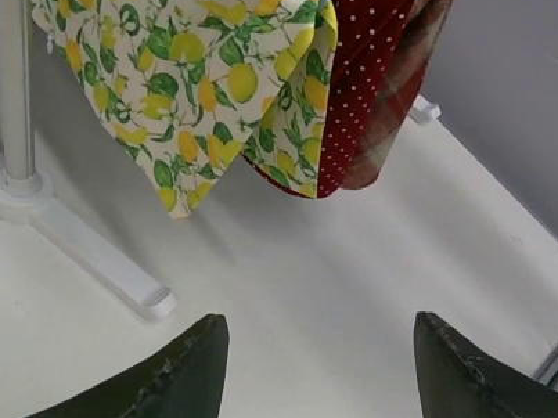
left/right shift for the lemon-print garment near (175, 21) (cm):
left 8.7
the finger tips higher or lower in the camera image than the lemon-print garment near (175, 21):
lower
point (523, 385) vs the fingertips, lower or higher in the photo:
lower
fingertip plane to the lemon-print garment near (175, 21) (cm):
24.0
